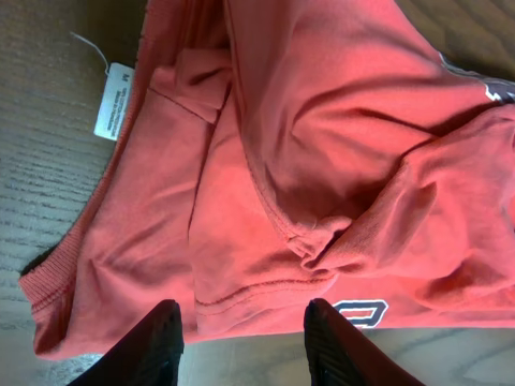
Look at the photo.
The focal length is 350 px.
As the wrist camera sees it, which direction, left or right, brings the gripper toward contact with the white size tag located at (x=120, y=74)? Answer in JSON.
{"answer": "left"}

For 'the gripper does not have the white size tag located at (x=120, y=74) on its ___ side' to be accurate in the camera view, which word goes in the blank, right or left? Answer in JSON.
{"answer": "right"}

